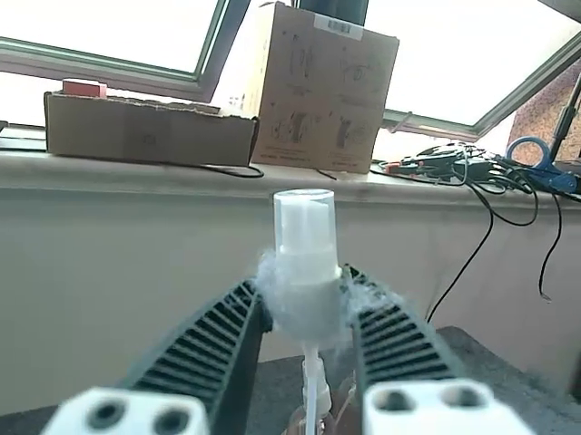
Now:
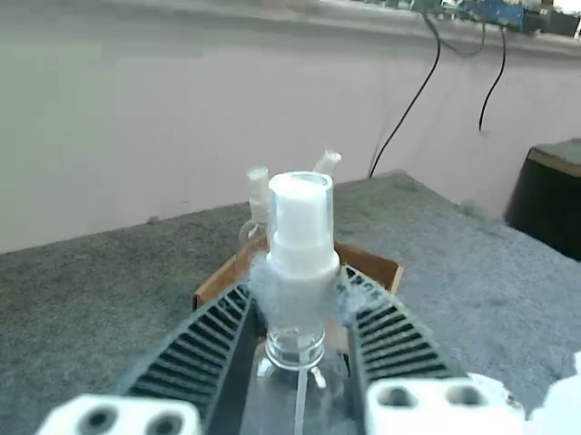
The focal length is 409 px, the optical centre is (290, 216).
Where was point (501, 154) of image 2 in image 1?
[566, 312]
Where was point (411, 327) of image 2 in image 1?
on the gripper
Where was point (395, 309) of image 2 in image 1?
on the gripper
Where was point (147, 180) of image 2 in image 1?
hidden
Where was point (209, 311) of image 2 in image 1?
on the gripper
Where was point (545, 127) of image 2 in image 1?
out of view
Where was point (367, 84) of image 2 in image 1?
[420, 248]
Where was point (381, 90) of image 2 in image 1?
[434, 252]
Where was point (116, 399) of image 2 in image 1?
on the gripper
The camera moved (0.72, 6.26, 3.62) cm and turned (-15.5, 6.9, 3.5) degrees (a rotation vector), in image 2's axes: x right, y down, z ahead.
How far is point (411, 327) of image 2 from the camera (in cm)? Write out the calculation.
Same point in image 1: it moves with the camera, so can't triangulate
Estimated depth ≈ 10.0 cm
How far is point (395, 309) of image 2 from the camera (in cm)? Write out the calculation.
Same point in image 1: it moves with the camera, so can't triangulate
Estimated depth ≈ 10.7 cm
